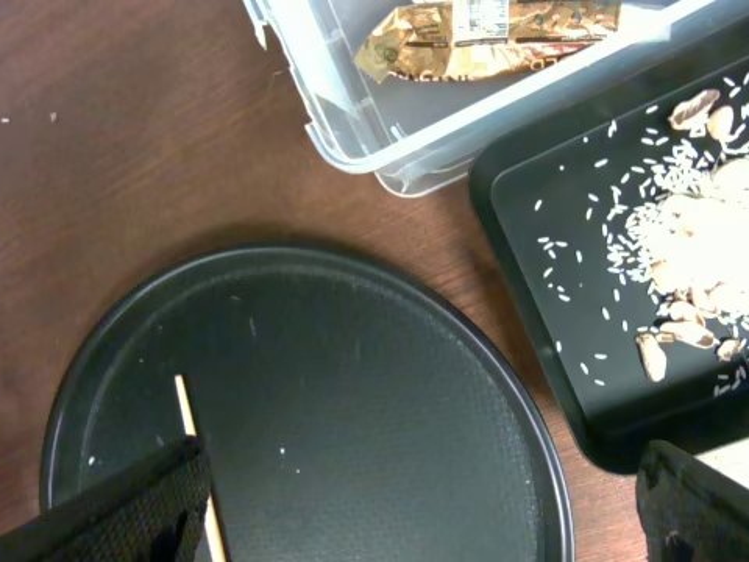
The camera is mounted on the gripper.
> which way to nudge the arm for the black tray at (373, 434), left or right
Left
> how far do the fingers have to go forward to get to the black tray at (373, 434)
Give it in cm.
17.9 centimetres
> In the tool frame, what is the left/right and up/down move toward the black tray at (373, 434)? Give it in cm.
Left: 3.0 centimetres, down: 15.1 centimetres
